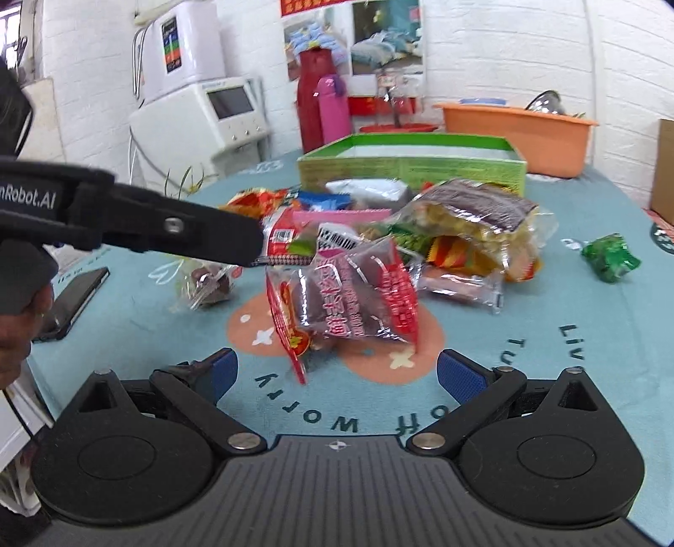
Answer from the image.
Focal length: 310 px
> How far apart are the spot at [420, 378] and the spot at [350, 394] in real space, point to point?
39 mm
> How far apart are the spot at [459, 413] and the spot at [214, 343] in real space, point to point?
185 mm
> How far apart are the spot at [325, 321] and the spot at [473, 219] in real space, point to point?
113 mm
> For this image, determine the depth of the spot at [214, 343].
207 mm
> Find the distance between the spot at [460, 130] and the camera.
489 mm
